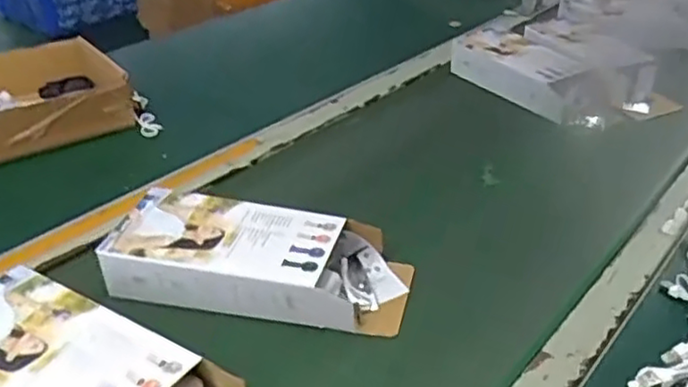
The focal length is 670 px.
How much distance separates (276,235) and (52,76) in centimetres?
52.9

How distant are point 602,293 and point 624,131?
34.4 centimetres

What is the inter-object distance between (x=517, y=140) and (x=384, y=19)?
60.9 cm

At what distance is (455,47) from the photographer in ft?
3.087

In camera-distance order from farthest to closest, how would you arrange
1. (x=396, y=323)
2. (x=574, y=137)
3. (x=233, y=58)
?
(x=233, y=58), (x=574, y=137), (x=396, y=323)

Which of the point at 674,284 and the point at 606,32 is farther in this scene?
the point at 606,32

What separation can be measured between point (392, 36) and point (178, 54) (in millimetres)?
436

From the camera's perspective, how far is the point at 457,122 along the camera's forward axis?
964mm

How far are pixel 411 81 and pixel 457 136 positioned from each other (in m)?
0.104

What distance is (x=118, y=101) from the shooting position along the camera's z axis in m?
0.836

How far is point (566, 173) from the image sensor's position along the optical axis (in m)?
0.924

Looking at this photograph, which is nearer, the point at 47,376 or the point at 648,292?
the point at 47,376

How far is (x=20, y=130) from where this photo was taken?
2.640 ft

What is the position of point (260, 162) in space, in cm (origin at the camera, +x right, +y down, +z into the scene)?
(-9.5, -3.7, 80.4)

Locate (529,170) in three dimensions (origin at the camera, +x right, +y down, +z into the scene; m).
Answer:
(0.271, -0.034, 0.948)

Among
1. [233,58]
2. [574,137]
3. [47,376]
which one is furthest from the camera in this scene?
[233,58]

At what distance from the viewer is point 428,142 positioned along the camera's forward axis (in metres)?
0.986

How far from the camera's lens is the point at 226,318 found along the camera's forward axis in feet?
1.935

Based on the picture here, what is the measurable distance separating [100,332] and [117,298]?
0.105m

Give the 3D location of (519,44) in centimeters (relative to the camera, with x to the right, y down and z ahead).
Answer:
(25.5, -21.7, 94.3)

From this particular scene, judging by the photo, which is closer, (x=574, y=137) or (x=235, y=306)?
(x=235, y=306)

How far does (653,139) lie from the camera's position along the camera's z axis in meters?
0.867

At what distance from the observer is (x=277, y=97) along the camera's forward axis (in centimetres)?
140.0
